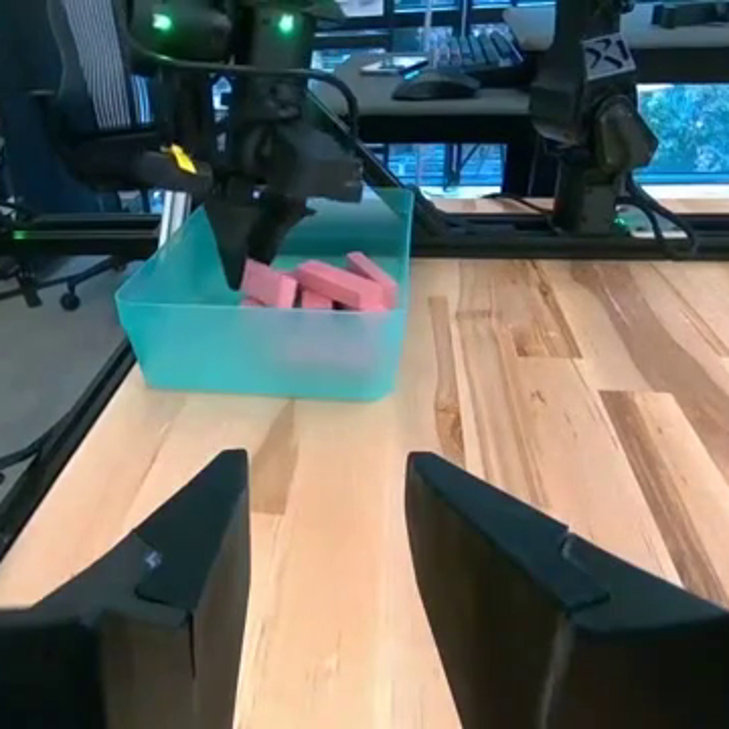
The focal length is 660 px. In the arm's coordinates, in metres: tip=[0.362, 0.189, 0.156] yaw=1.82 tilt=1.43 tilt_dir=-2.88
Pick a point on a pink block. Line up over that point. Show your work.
Pink block: pixel (361, 264)
Spot straight below the gripper: below the image
Offset right in the image ≈ 0.043 m
Offset up in the image ≈ 0.407 m
Image right, in the arm's axes = (cos(yaw), sin(yaw)) = (cos(1.82), sin(1.82)) = (-0.247, 0.969)
Image up, in the arm's axes = (-sin(yaw), cos(yaw)) = (-0.969, -0.247)
Move = offset right × image right + offset up × image up = 0.043 × (-0.247, 0.969) + 0.407 × (-0.969, -0.247) = (-0.405, -0.059) m
Target = tip + move = (0.362, 0.189) + (-0.405, -0.059) = (-0.043, 0.130) m
Length of the move = √((-0.405)² + (-0.059)²) = 0.409 m
Lined up before moving (within 0.02 m)? 0.409 ≥ 0.02, so no
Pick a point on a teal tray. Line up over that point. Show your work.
Teal tray: pixel (217, 345)
Spot straight below the gripper: below the image
Offset right in the image ≈ -0.060 m
Offset up in the image ≈ 0.284 m
Image right, in the arm's axes = (cos(yaw), sin(yaw)) = (cos(1.82), sin(1.82)) = (-0.247, 0.969)
Image up, in the arm's axes = (-sin(yaw), cos(yaw)) = (-0.969, -0.247)
Move = offset right × image right + offset up × image up = -0.060 × (-0.247, 0.969) + 0.284 × (-0.969, -0.247) = (-0.260, -0.128) m
Target = tip + move = (0.362, 0.189) + (-0.260, -0.128) = (0.102, 0.061) m
Length of the move = √((-0.260)² + (-0.128)²) = 0.290 m
Lined up before moving (within 0.02 m)? 0.290 ≥ 0.02, so no
